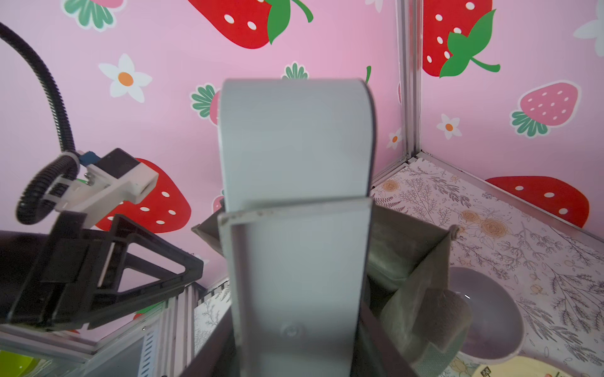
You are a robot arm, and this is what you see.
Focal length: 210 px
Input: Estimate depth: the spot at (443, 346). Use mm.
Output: 150 millimetres
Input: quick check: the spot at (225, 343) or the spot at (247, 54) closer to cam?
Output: The spot at (225, 343)
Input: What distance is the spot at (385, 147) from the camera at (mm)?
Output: 621 millimetres
